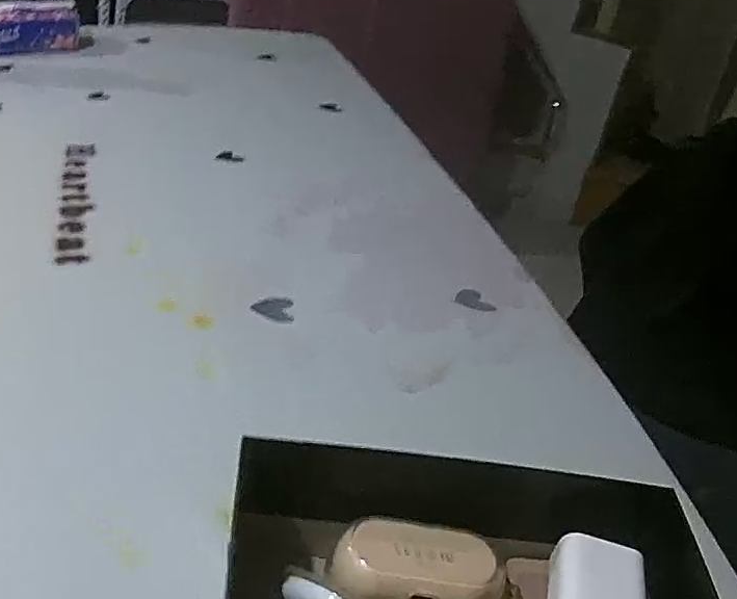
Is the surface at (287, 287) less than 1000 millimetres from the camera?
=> Yes.
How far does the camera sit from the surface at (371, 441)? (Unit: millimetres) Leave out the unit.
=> 414
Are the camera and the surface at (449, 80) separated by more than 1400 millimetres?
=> Yes.
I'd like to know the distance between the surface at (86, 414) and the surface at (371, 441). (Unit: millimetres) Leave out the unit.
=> 153
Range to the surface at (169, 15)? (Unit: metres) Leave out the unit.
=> 1.919
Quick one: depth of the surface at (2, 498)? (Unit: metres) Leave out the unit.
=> 0.328
